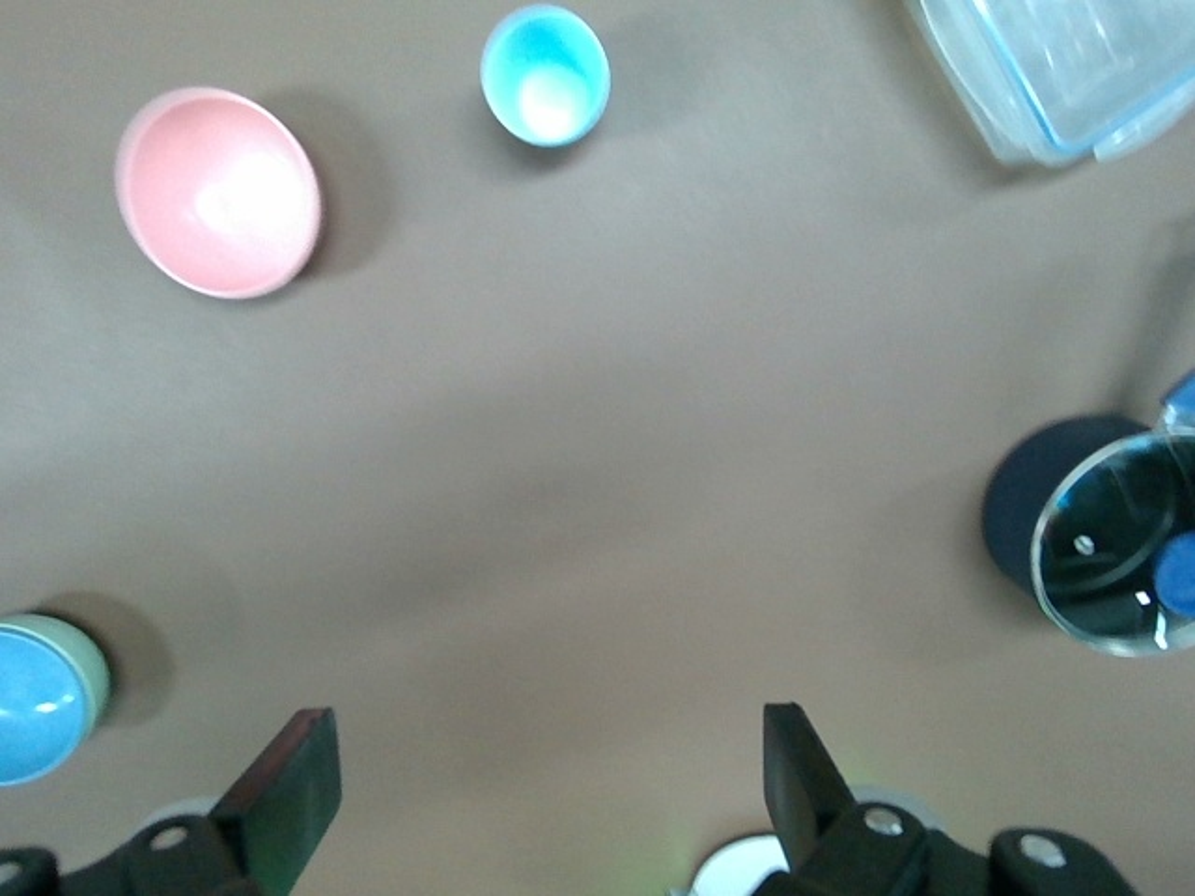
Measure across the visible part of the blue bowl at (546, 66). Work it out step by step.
Real size ≈ 8.5 cm
Edges: (480, 76), (609, 76)
Size in the image = 609 - 480 = 129 px
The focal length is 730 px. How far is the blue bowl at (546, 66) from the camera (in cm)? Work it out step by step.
Distance from the camera = focal length · real size / size in the image = 730 · 8.5 / 129 = 48.1 cm
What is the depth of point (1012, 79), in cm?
46.3
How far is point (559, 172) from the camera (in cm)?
53.2
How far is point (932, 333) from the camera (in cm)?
55.6
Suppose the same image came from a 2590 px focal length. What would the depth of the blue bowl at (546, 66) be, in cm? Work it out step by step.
Distance from the camera = focal length · real size / size in the image = 2590 · 8.5 / 129 = 170.7 cm
